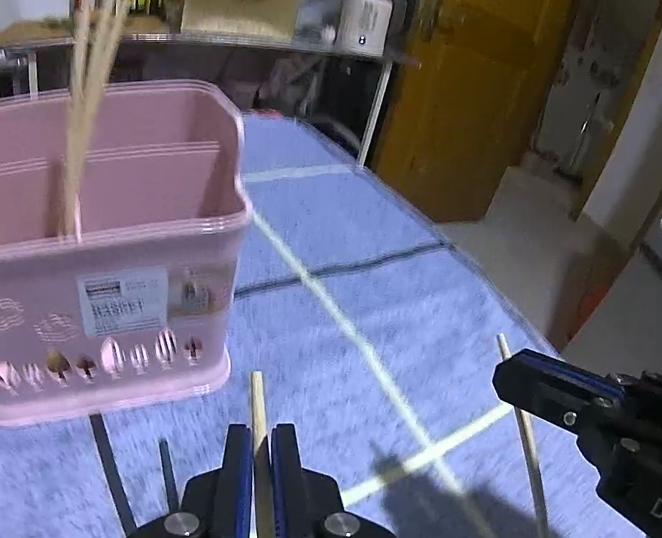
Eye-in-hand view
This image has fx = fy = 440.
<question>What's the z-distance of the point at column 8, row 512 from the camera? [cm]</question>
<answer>14.0cm</answer>
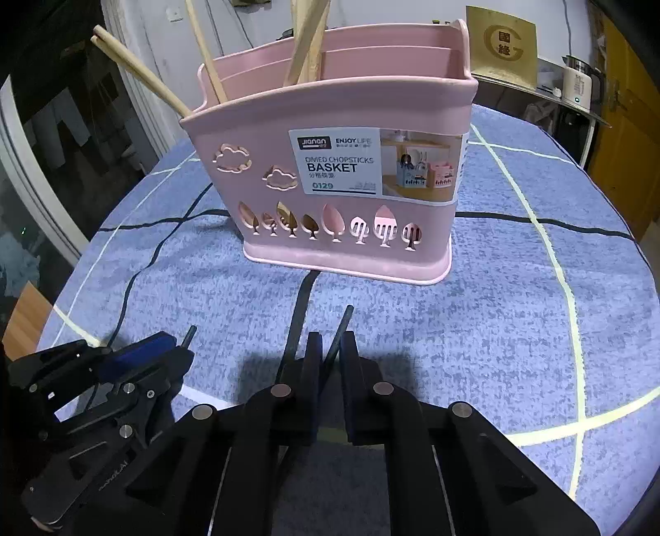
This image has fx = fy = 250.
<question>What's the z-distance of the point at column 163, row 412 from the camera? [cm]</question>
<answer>11.3cm</answer>
